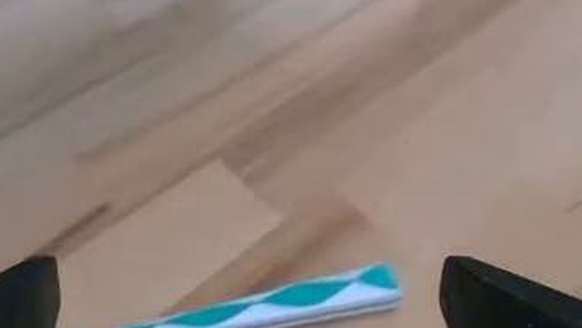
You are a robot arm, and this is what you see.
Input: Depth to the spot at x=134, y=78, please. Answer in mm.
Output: I'd estimate 279 mm.
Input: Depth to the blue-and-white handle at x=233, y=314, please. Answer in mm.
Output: I'd estimate 204 mm.
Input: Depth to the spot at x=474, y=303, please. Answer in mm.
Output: I'd estimate 101 mm.
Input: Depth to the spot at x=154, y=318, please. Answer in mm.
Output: I'd estimate 208 mm.
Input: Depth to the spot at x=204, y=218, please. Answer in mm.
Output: I'd estimate 236 mm.
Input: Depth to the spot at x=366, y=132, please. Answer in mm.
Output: I'd estimate 275 mm.
